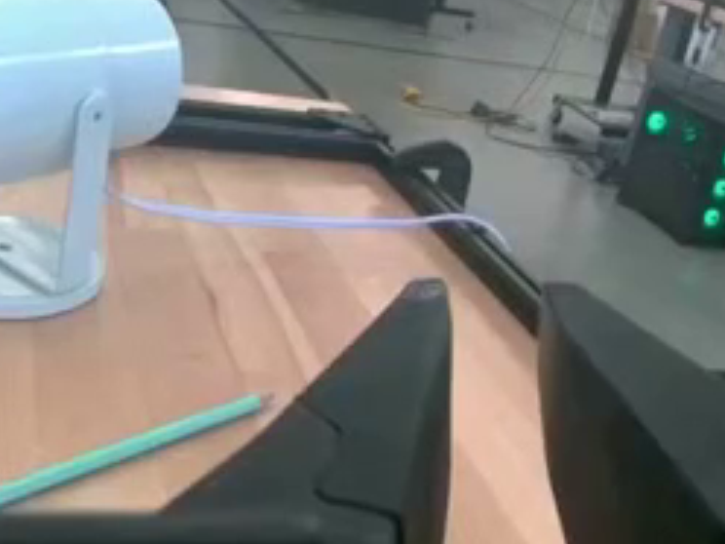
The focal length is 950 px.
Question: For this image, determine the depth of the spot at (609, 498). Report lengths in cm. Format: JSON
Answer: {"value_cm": 8.4}

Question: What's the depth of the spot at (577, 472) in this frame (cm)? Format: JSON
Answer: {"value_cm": 9.2}

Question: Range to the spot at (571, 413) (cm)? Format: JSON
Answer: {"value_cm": 9.4}

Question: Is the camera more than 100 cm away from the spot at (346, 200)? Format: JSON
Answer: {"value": false}

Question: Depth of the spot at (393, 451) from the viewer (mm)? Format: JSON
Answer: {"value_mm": 72}

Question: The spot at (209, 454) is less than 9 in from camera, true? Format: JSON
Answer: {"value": false}

